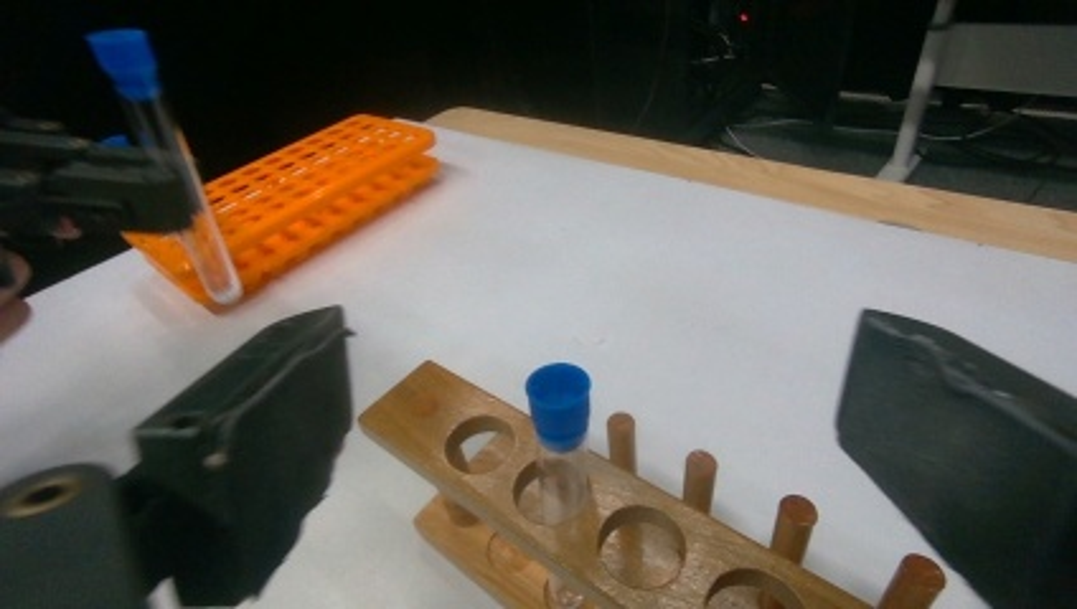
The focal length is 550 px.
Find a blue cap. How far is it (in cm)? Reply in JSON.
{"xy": [560, 384], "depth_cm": 13.8}
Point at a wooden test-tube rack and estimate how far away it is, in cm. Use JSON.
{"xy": [641, 551], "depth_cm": 16.1}
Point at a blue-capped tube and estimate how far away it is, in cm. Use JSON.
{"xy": [125, 59], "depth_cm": 18.5}
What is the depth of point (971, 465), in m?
0.064
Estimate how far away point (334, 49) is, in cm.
121.4
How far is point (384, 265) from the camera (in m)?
0.427
